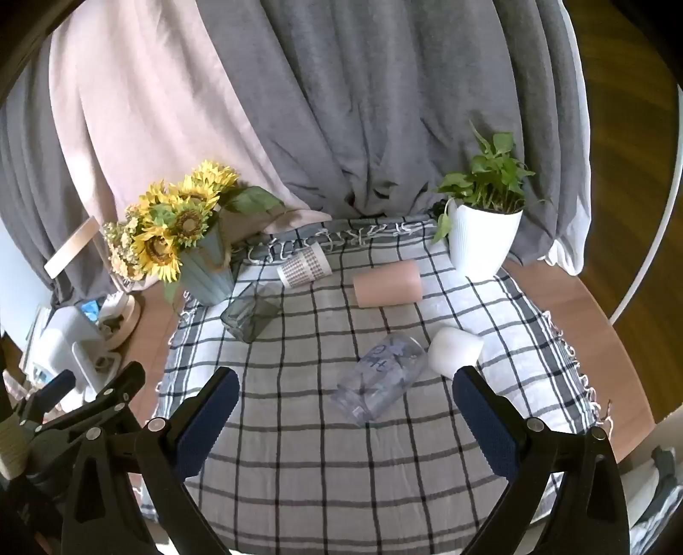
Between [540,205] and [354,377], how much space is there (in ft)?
1.510

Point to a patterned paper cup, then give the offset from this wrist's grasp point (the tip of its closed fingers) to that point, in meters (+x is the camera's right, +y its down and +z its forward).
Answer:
[305,266], offset (-0.073, -0.086, 0.348)

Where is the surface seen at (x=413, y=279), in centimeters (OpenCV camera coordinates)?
(10.6, -2.1, 40.0)

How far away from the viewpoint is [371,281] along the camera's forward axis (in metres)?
0.416

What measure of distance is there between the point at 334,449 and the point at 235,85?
65.1cm

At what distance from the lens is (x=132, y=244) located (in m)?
0.304

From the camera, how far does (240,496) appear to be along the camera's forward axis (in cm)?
24.6

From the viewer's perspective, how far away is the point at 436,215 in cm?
55.4

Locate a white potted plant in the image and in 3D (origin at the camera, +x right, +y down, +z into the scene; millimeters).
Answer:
(485, 239), at (232, -89, 387)

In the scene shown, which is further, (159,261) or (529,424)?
(159,261)

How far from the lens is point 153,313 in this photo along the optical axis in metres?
0.529

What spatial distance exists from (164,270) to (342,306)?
31.0 cm

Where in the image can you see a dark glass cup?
(252, 314)

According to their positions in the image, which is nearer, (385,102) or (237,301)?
(385,102)

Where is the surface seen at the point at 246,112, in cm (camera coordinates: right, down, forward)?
(-20.8, -38.4, 43.2)

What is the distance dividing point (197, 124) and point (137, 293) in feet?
1.722

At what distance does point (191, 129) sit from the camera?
1.238 feet

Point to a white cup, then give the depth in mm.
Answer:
(454,350), 305 mm

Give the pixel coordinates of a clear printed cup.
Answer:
(380,380)

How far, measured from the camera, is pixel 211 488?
9.87 inches

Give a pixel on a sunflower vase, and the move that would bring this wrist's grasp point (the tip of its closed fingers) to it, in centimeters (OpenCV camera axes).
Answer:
(205,264), offset (-25.8, -9.0, 30.5)

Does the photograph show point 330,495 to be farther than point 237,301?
No

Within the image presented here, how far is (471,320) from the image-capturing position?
398mm
